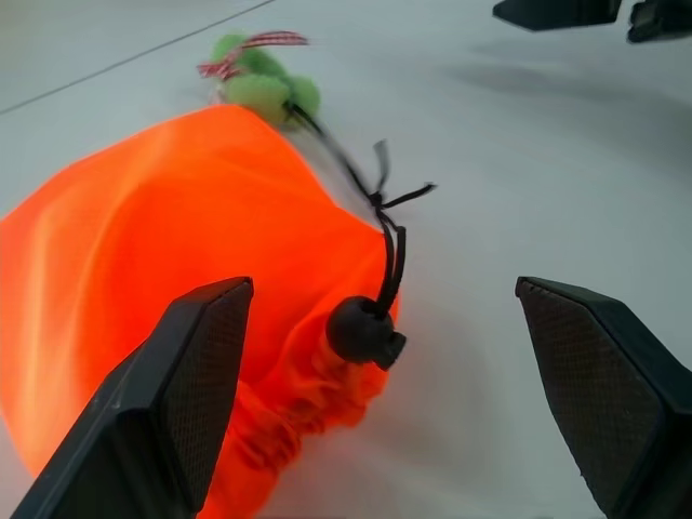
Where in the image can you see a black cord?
(388, 241)

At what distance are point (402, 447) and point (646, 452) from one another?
0.08 m

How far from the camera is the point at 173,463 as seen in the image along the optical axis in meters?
0.06

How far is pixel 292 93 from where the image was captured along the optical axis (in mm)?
231

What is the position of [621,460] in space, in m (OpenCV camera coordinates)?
(0.043, 0.031, 0.066)

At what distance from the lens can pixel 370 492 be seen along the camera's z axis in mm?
122

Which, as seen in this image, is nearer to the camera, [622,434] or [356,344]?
[622,434]

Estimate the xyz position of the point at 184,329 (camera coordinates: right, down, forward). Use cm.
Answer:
(-2.7, 1.1, 7.0)

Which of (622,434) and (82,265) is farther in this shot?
(82,265)

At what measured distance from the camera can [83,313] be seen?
108 millimetres

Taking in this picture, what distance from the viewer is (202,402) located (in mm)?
71

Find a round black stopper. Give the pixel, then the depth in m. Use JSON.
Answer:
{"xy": [361, 330], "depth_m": 0.102}

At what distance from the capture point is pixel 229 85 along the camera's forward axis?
0.22 m

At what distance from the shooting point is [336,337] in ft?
0.34

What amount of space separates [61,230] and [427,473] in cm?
13.1

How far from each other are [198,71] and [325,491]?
0.25 meters

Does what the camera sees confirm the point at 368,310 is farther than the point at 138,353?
Yes

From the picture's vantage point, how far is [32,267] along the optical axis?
0.423 feet
